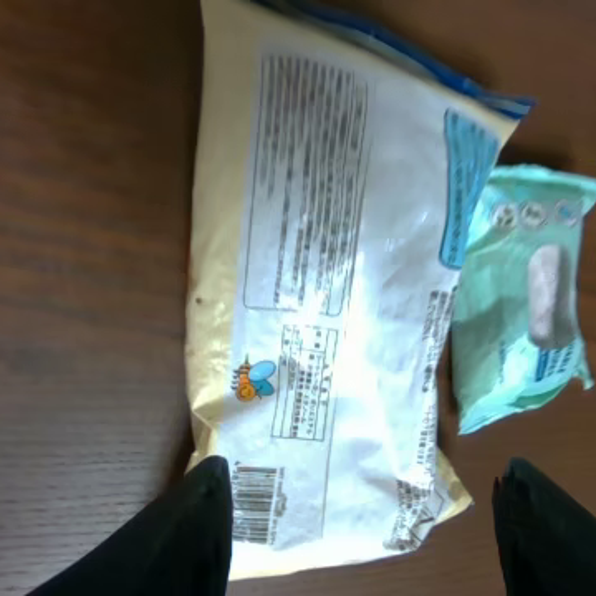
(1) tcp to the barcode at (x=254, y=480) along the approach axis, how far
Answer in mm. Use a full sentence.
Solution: The along-axis distance from the fingertips to the barcode at (x=254, y=480) works out to 65mm.
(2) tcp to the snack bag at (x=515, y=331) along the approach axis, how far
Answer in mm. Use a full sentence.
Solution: The along-axis distance from the fingertips to the snack bag at (x=515, y=331) works out to 131mm.
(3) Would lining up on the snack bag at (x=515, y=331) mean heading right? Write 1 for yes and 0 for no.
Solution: 1
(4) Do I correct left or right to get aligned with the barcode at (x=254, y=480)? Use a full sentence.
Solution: Relative to my fingers, the barcode at (x=254, y=480) is on my left.
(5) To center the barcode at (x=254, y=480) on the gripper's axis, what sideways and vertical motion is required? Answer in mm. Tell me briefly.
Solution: You'd move 35mm left and 63mm down.
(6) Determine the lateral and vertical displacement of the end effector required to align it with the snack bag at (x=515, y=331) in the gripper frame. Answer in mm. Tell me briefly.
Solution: The gripper should go 67mm right and 42mm down.
